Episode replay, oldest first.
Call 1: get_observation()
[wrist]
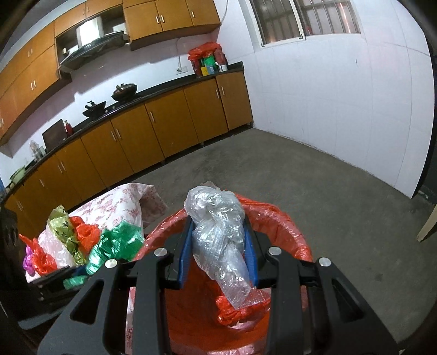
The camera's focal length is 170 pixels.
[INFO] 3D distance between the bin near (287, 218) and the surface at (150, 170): 176.2 centimetres
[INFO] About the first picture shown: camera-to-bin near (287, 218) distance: 25.9 centimetres
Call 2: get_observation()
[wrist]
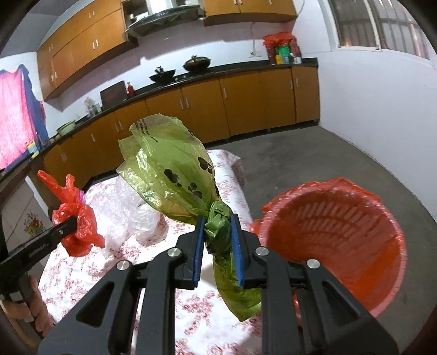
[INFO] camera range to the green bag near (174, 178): 11.2 centimetres
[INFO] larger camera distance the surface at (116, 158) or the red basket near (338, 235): the surface at (116, 158)
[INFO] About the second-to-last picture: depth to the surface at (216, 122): 184.5 centimetres
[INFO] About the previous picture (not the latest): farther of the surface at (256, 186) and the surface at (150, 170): the surface at (150, 170)
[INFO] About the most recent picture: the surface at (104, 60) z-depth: 138.8 centimetres
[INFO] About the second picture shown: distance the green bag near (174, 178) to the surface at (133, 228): 21.8 centimetres
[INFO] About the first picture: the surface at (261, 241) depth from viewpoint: 8.6 centimetres
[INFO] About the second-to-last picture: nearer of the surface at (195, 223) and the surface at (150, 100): the surface at (195, 223)
